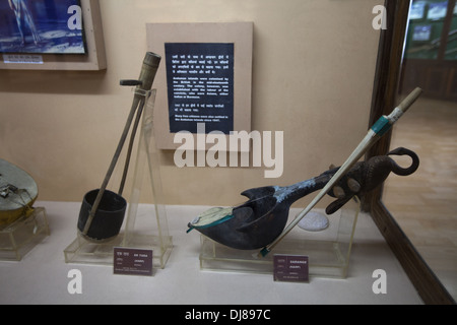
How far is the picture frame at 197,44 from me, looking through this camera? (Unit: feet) 5.7
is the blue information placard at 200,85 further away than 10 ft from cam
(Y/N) N
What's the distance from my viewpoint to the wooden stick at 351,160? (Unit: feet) 4.6
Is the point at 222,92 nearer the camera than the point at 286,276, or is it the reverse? point at 286,276
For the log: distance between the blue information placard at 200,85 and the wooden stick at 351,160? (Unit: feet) 2.2
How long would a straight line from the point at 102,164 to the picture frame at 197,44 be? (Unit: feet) 2.2
